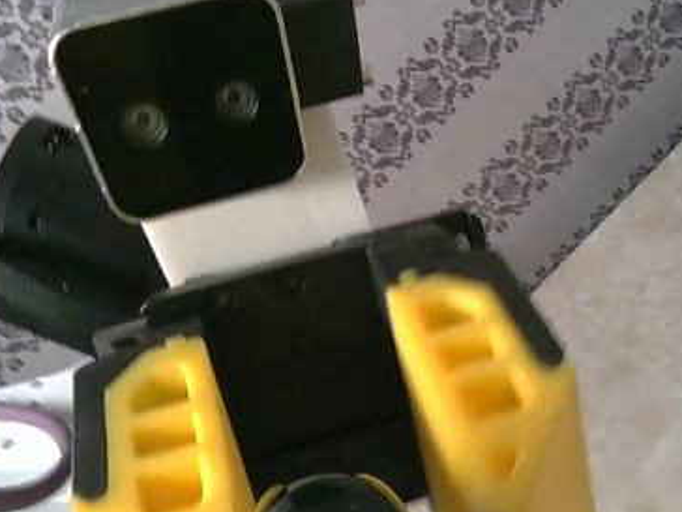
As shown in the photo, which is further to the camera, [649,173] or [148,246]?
[649,173]

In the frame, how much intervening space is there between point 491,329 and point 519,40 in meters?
0.652

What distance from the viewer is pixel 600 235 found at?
722 mm

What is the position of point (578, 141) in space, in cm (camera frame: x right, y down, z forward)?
(24.9, -11.9, 77.9)

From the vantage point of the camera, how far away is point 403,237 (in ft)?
0.559

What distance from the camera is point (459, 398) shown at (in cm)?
12.3

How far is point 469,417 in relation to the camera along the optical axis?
120 millimetres

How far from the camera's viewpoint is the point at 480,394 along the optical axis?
12.3cm

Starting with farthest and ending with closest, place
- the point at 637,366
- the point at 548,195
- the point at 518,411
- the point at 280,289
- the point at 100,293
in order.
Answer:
the point at 548,195 > the point at 637,366 > the point at 100,293 > the point at 280,289 > the point at 518,411

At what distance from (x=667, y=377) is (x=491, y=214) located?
28.0 centimetres

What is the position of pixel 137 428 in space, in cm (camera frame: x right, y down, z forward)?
(-3.5, 3.0, 12.6)

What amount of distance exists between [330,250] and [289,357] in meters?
0.026

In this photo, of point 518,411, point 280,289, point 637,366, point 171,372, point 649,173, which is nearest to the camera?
point 518,411

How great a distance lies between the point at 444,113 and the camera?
730mm

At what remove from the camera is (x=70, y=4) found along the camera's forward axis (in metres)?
0.139

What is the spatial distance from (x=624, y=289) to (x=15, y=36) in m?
0.550

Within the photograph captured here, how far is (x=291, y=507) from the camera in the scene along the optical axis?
79 mm

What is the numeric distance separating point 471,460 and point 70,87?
96mm

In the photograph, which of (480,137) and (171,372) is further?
(480,137)

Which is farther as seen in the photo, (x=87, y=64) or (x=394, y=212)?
(x=394, y=212)

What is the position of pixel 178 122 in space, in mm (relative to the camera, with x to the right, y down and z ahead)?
(-31, -25, 147)

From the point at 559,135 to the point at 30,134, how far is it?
25.08 inches

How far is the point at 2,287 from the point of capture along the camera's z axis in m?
0.219
